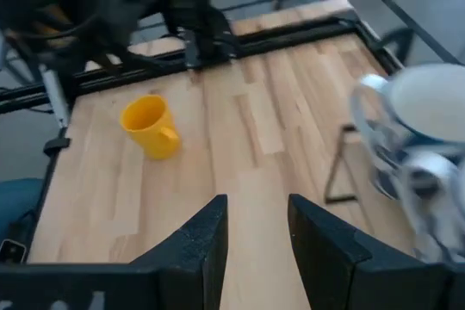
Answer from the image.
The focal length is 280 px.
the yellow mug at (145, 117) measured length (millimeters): 119
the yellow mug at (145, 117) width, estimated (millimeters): 77
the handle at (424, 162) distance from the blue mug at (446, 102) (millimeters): 56
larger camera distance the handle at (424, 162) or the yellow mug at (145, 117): yellow mug
